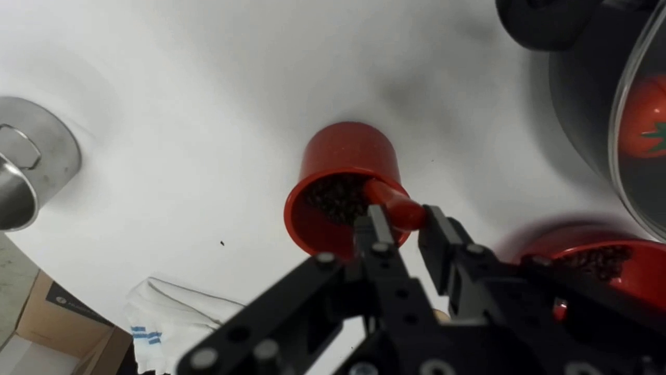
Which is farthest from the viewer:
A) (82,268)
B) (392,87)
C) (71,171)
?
(82,268)

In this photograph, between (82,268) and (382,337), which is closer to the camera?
(382,337)

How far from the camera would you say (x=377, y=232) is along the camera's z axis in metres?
0.143

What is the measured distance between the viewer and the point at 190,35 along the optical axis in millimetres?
281

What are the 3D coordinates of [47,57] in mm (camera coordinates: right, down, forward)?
(-221, -101, 296)

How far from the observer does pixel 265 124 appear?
1.061 ft

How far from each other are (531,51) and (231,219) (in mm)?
303

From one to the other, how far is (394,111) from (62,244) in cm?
39.2

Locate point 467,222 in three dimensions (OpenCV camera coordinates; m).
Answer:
(0.134, 0.034, 0.380)

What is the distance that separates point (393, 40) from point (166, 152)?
0.718ft

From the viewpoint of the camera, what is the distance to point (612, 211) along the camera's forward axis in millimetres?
366

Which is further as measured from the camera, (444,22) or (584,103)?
(444,22)

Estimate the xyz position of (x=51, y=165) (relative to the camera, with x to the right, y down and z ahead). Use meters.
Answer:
(-0.231, -0.018, 0.315)

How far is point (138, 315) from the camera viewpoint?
1.527ft

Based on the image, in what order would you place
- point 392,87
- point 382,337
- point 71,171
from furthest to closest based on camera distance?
1. point 71,171
2. point 392,87
3. point 382,337

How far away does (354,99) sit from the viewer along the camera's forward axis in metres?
0.307

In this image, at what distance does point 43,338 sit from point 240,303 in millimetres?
803

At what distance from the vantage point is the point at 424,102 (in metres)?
0.306

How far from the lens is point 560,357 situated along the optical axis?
0.076 meters

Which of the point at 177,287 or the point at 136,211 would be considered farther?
the point at 177,287

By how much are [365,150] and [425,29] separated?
0.327 feet

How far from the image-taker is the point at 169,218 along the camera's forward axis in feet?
1.297

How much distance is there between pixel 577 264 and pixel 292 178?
1.000 ft
